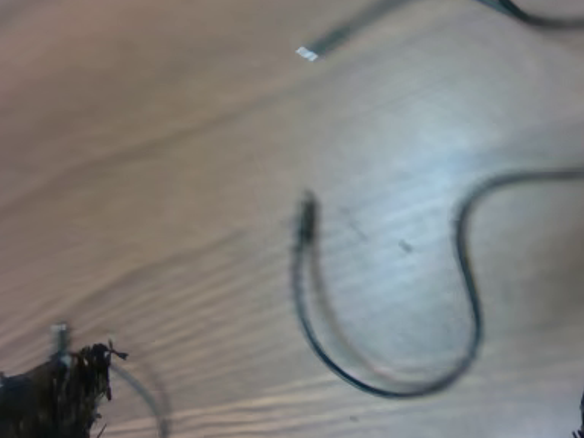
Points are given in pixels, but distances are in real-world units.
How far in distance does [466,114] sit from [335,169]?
0.10 metres

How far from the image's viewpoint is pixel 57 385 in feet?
0.28

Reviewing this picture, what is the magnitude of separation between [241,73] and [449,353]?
24.9cm

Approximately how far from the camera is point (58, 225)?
17.75 inches

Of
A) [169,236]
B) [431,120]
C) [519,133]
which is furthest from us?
[169,236]

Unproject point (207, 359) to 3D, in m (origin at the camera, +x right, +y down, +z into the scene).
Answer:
(-0.064, 0.109, 0.396)

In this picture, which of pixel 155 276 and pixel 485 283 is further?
pixel 155 276

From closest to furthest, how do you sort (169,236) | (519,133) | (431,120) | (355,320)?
(519,133) → (431,120) → (355,320) → (169,236)

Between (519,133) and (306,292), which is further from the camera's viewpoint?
(306,292)

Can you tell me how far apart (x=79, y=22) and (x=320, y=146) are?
244 mm

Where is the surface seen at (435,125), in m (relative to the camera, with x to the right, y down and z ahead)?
(0.095, -0.062, 0.315)

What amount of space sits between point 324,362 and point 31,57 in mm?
366

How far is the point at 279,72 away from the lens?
358mm

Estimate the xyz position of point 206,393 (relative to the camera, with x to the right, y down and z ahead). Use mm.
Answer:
(-65, 136, 399)

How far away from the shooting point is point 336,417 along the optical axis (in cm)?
35.5

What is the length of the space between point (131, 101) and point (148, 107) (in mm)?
17

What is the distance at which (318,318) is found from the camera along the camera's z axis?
1.170 ft

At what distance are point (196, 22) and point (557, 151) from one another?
27.8 cm

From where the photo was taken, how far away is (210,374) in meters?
0.40

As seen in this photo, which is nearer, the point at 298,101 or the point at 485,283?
the point at 485,283

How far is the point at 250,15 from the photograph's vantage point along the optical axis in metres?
0.37

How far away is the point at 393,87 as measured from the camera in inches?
12.80

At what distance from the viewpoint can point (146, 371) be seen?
1.381 feet
